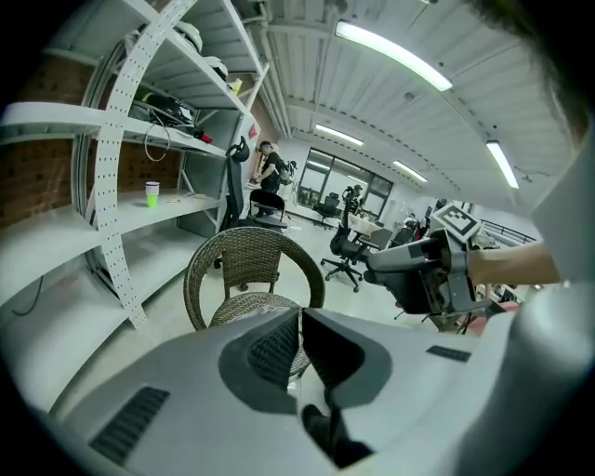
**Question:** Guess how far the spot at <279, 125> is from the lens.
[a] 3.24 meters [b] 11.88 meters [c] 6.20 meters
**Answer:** a

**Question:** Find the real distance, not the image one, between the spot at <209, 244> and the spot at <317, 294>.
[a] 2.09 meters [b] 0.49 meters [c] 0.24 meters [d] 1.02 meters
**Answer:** b

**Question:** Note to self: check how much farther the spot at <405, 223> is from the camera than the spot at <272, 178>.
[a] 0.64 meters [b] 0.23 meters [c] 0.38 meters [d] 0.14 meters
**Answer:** a

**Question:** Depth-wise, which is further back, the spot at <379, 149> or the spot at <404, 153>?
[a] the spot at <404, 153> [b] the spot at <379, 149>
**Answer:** b

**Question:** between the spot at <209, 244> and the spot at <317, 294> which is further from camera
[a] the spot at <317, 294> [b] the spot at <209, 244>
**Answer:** a

